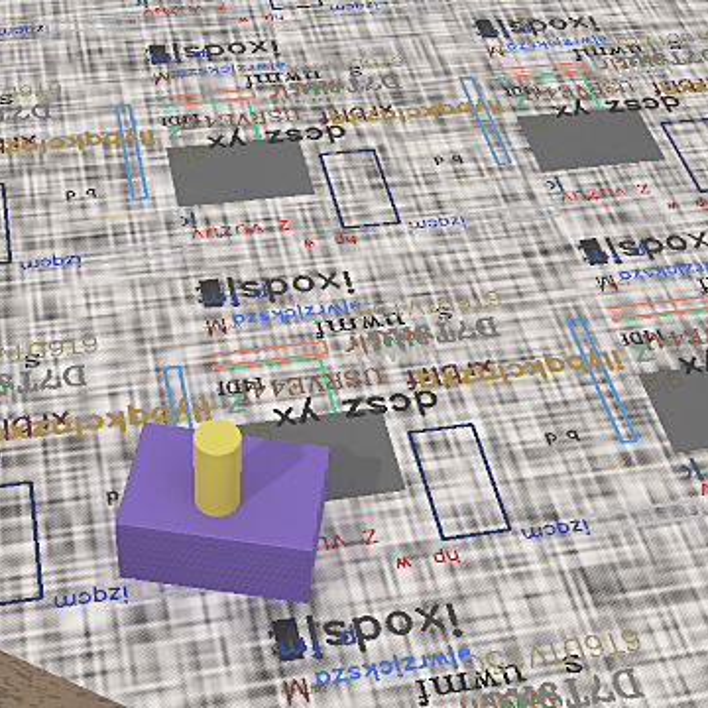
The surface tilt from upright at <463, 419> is 90 degrees.
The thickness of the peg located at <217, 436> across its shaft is 0.016 m.
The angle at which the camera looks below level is 47 degrees.
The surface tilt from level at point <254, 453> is 0 degrees.
